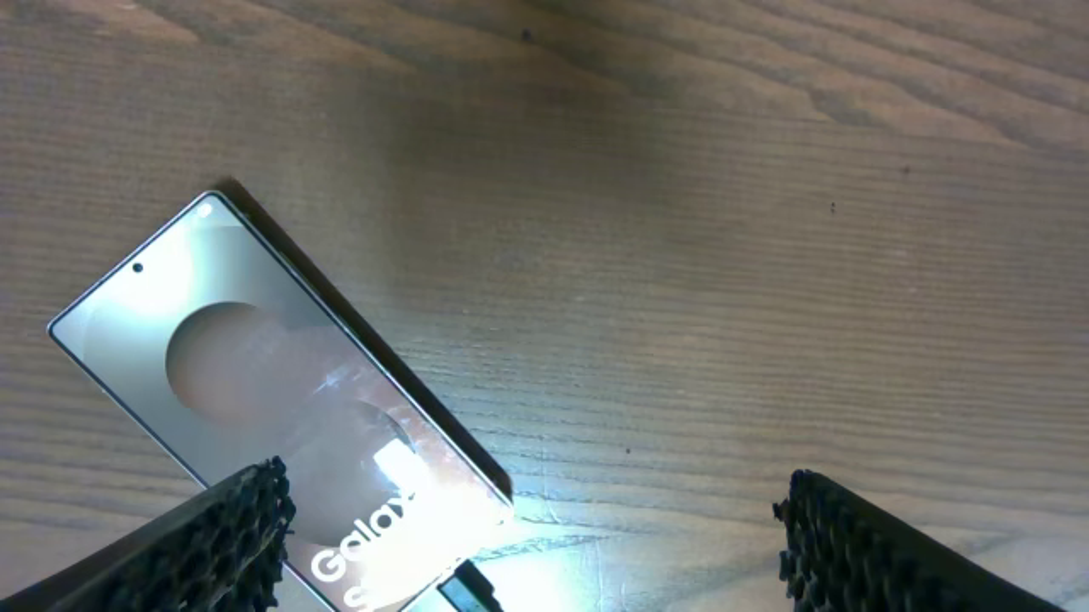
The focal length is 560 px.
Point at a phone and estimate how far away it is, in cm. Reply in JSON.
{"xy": [216, 337], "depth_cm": 19.7}
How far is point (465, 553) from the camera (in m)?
0.213
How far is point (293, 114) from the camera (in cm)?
20.5
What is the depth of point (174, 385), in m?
0.196
